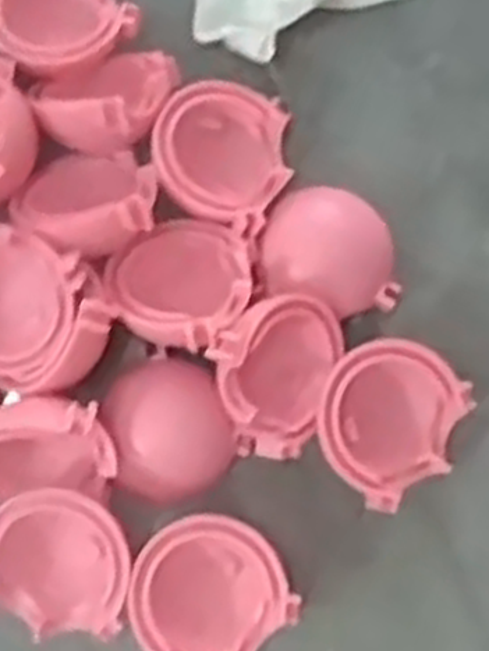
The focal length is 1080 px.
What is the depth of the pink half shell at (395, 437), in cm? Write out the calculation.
Opposite edges: (333, 470), (447, 364)
Physical size ≈ 3.1 cm
Apparent size = sqrt((447 - 333)^2 + (470 - 364)^2) = 156 px
Depth = focal length * physical size / apparent size = 1080 * 3.1 / 156 = 21.5 cm
